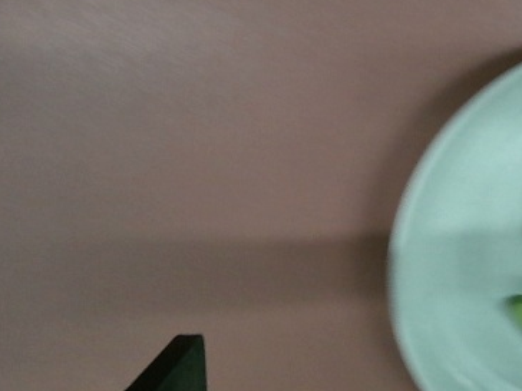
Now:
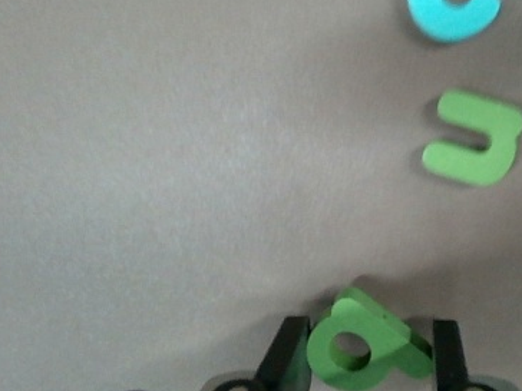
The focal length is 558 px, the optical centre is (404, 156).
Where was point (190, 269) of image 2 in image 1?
out of view
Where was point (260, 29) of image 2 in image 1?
out of view
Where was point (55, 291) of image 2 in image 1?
out of view
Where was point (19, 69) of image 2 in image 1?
out of view
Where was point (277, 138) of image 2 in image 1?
out of view
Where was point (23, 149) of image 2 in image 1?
out of view
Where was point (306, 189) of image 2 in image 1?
out of view
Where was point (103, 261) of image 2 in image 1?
out of view
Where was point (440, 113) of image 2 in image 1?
out of view
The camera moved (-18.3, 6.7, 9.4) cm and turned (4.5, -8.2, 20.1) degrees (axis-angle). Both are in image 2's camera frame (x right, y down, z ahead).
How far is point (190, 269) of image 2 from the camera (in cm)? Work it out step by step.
In image 1: out of view, so can't triangulate
Estimated depth ≈ 16.7 cm
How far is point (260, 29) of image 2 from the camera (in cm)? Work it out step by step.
In image 1: out of view, so can't triangulate
Estimated depth ≈ 15.9 cm
